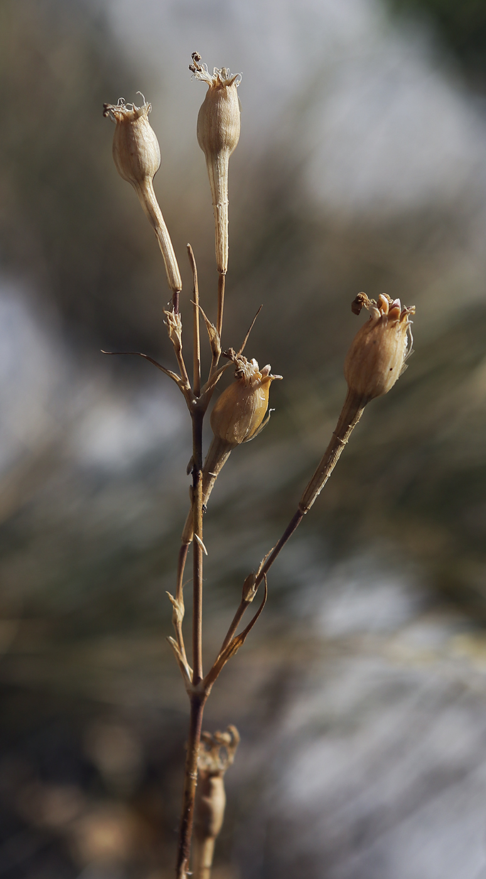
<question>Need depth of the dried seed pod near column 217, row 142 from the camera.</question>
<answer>0.090 m</answer>
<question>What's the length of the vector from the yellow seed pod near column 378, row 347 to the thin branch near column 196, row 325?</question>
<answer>0.025 m</answer>
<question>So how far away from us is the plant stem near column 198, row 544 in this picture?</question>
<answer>0.096 m</answer>
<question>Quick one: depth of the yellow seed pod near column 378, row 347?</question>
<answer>0.082 m</answer>
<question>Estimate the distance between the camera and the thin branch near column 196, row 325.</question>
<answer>0.094 m</answer>
